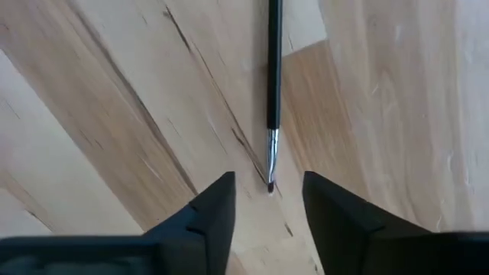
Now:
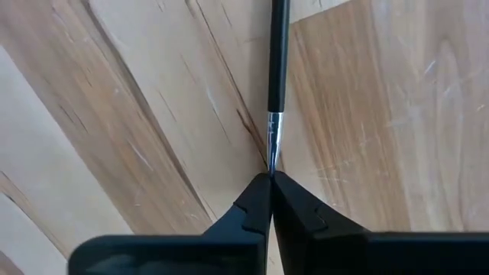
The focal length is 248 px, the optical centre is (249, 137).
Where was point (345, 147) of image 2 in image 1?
[318, 152]
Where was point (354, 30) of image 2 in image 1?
[318, 65]
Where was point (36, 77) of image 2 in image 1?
[61, 111]
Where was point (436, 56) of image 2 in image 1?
[379, 82]
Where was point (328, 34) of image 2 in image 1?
[300, 69]
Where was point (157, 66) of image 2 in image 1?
[165, 98]
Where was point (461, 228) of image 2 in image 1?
[411, 208]
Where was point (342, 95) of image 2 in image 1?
[313, 113]
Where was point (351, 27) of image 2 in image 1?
[316, 63]
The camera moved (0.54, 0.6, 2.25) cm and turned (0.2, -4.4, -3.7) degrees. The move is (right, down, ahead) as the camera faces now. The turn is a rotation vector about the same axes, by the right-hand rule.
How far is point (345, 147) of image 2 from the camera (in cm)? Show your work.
Same point in image 1: (318, 152)
Lens distortion: small
With the camera's turn undone = (318, 152) rotated by (-0.2, 4.4, 3.7) degrees = (338, 158)
Shift in y = 158 - 147 = 11 px
Pixels from centre = 158 - 137 = 21 px
Depth = (focal length * move down - pixels from centre * move ahead) / shift = (248 * 0.6 - 21 * 2.25) / 11 = (148.8 - 47.25) / 11 = 101.55 / 11 = 9.2 cm
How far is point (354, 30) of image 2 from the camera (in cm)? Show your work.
Same point in image 1: (318, 65)
Lens distortion: small
With the camera's turn undone = (318, 65) rotated by (-0.2, 4.4, 3.7) degrees = (344, 69)
Shift in y = 69 - 30 = 39 px
Pixels from centre = 69 - 137 = -68 px
Depth = (focal length * move down - pixels from centre * move ahead) / shift = (248 * 0.6 - (-68) * 2.25) / 39 = (148.8 - (-153)) / 39 = 301.8 / 39 = 7.7 cm
